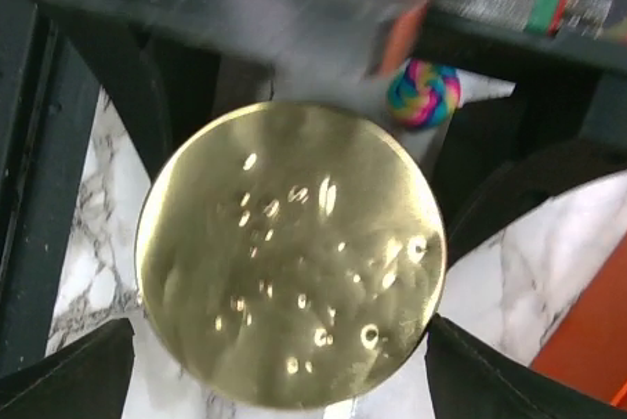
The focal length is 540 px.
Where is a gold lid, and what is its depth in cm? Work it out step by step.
Pixel: (289, 250)
Endpoints: (138, 227), (441, 282)
Size in the image = sqrt((441 - 138)^2 + (282 - 227)^2) = 308 px
Physical size: about 8.0 cm
Distance = focal length * physical size / size in the image = 540 * 8.0 / 308 = 14.0 cm
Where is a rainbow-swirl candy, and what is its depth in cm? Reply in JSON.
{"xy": [424, 91], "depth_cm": 19.3}
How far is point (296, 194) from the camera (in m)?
0.139
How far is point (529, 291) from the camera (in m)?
0.208
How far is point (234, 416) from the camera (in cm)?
21.8
